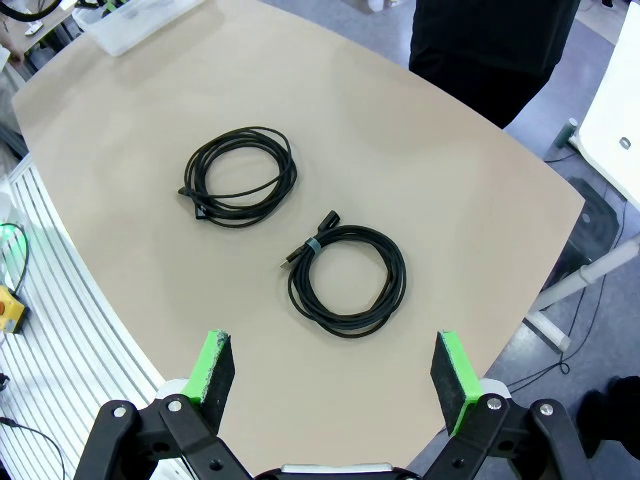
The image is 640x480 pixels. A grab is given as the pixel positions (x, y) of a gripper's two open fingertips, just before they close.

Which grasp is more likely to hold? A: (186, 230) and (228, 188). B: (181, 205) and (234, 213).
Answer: A

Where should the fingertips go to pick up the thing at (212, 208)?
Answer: [[191, 222], [227, 197]]

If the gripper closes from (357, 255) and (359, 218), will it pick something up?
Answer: Yes

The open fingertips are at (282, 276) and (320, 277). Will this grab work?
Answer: Yes

